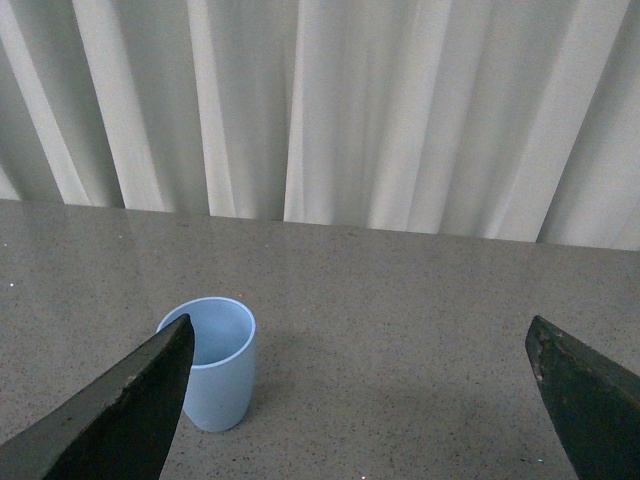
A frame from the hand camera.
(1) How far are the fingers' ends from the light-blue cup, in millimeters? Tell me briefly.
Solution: Estimated at 218 mm.
